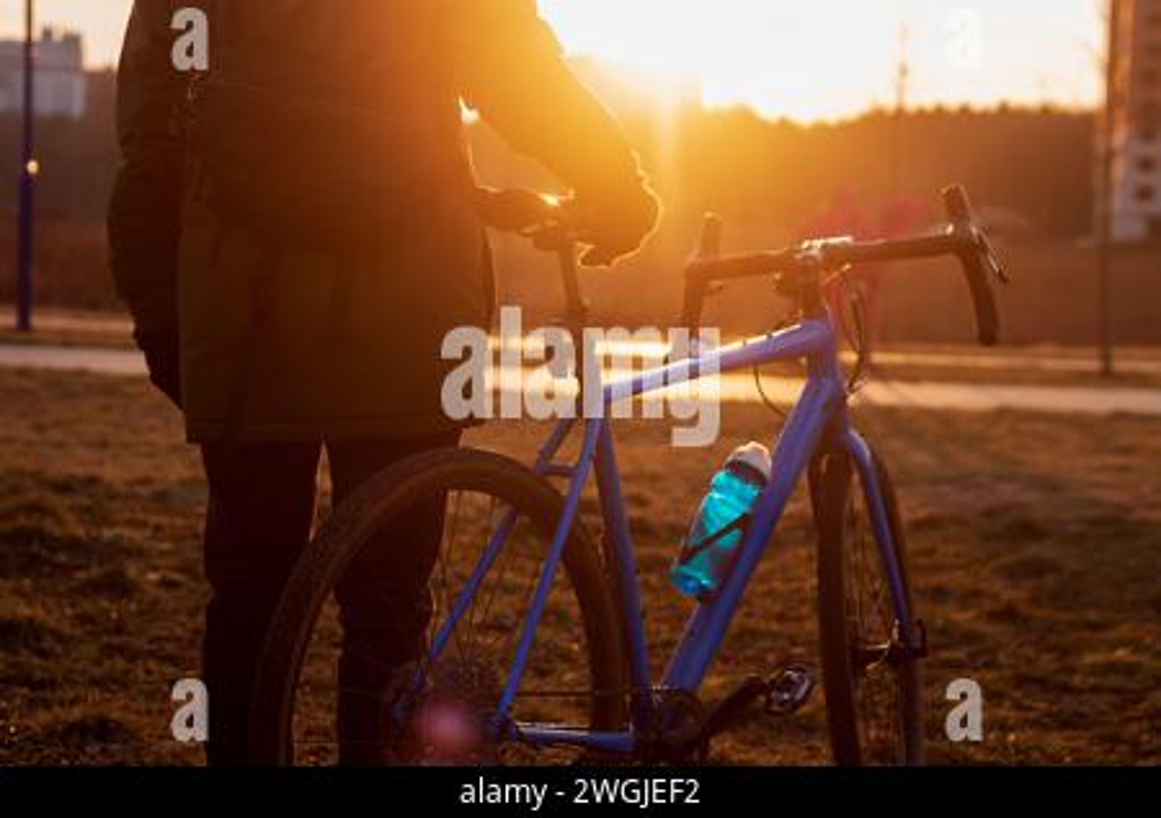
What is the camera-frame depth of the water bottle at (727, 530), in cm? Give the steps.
Edges: (755, 441), (688, 598)
Actual size parallel to the image plane ≈ 28.9 cm
Apparent size = sqrt((755 - 688)^2 + (598 - 441)^2) = 171 px
Focal length ≈ 1900 px
Distance from the camera = focal length * actual size / apparent size = 1900 * 28.9 / 171 = 321.1 cm
